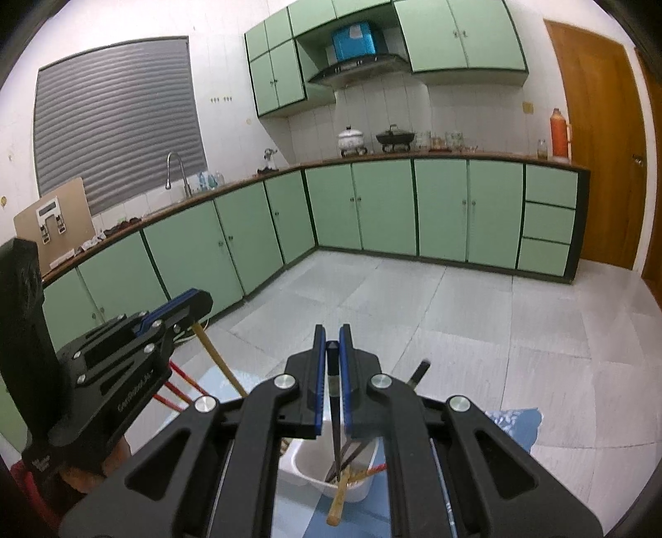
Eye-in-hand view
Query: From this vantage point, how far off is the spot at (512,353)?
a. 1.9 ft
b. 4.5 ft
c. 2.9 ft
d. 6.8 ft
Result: c
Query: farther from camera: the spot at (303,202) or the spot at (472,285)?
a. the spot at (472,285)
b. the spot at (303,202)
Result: b
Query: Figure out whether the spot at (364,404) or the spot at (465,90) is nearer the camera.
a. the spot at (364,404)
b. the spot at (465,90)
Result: a
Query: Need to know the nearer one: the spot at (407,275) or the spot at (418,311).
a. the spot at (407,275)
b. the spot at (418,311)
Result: b
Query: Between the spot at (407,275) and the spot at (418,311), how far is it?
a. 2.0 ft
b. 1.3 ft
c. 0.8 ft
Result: b
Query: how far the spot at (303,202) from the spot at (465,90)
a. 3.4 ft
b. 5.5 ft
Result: b
